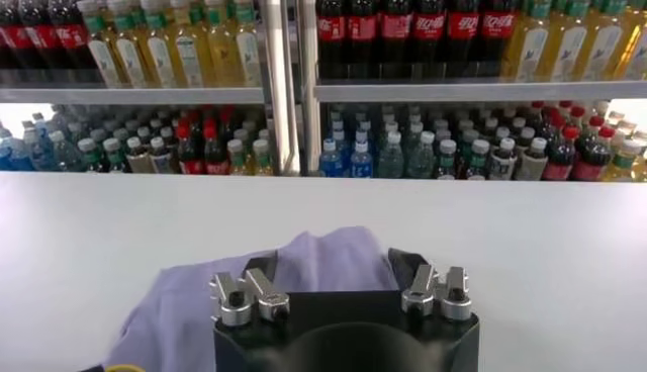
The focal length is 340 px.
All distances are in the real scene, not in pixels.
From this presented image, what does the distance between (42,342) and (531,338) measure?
267mm

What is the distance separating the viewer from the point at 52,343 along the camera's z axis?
0.605ft

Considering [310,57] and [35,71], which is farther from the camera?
[35,71]

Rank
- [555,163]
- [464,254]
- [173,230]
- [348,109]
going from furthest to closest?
[348,109], [555,163], [173,230], [464,254]

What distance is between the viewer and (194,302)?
0.666ft

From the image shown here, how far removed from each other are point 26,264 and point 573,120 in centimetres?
105.4

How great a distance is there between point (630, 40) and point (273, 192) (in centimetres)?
82.7

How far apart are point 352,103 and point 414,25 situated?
1.072 ft

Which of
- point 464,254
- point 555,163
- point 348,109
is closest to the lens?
point 464,254

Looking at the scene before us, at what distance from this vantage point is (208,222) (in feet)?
0.870

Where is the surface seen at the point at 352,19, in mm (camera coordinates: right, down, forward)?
(53, -362, 710)

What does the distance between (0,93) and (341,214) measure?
1054 millimetres

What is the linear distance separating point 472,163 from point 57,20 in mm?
1033

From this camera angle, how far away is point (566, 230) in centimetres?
24.4

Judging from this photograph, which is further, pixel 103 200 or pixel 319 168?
pixel 319 168

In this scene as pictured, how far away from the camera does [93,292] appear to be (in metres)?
0.213

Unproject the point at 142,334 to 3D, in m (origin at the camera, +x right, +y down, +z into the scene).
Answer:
(-0.104, 0.081, 0.187)

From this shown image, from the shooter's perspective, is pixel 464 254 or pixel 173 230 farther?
pixel 173 230

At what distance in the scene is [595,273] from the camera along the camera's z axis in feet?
0.692

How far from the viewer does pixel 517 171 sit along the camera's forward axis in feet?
2.736

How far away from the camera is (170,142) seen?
0.924 m

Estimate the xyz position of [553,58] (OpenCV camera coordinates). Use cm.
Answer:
(48.2, -28.1, 70.8)

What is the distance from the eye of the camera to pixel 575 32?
674 mm
